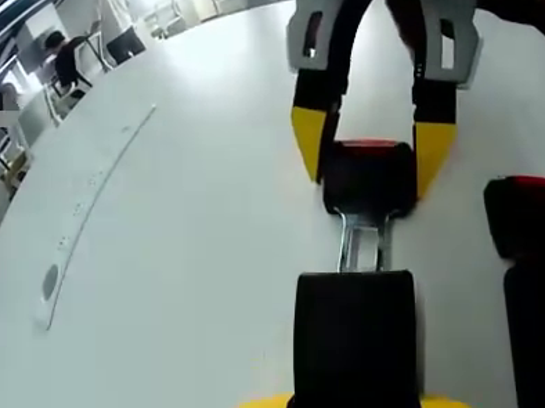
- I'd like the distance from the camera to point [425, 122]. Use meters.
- ~0.129 m
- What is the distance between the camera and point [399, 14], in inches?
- ~5.2 in
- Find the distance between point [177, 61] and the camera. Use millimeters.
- ~463 mm
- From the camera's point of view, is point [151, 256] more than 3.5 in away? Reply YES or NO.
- YES
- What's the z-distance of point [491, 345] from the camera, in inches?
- ~3.7 in
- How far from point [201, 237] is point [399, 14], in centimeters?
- ~18.0 cm
